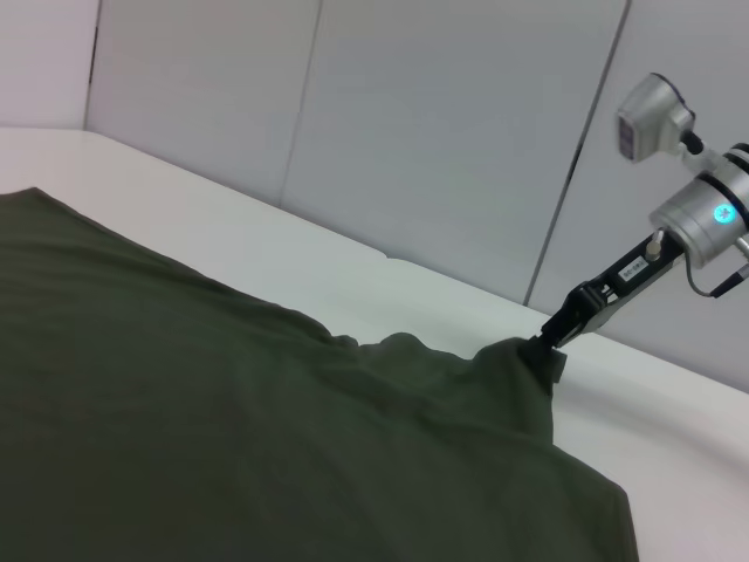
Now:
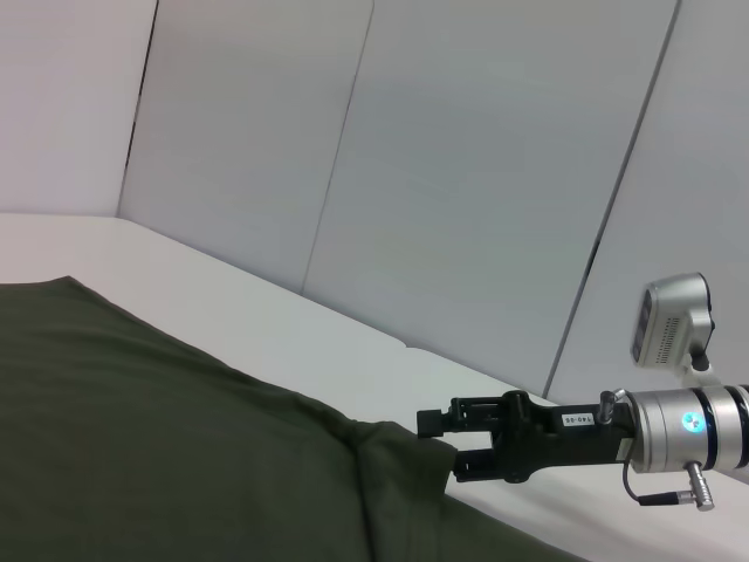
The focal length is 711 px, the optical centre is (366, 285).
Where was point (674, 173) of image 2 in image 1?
[662, 71]
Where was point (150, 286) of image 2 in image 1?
[121, 198]
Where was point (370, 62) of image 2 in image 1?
out of view
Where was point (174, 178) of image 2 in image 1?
[142, 87]
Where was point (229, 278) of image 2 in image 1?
[204, 191]
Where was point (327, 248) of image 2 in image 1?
[304, 159]
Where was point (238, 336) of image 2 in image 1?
[214, 248]
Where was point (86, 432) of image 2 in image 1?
[57, 339]
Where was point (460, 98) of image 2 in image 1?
out of view
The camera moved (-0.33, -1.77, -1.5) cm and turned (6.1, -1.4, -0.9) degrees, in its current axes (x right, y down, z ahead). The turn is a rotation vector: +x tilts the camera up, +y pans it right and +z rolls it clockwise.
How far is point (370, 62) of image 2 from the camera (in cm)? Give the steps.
Match in image 1: out of view, so can't triangulate
Depth by eye ≈ 94.9 cm
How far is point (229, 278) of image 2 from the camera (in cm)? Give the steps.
Match in image 1: (204, 191)
Lens distortion: small
Corrected for the turn = (204, 191) rotated by (-6.1, 1.4, 0.9) degrees = (224, 265)
Shift in y = 265 - 278 = -13 px
Pixels from centre = 265 - 285 = -20 px
Depth = (focal length × move down - pixels from centre × move ahead) / shift = (711 × (-1.77) - (-20) × (-1.5)) / (-13) = (-1258.47 - 30) / (-13) = -1288.47 / (-13) = 99.1 cm
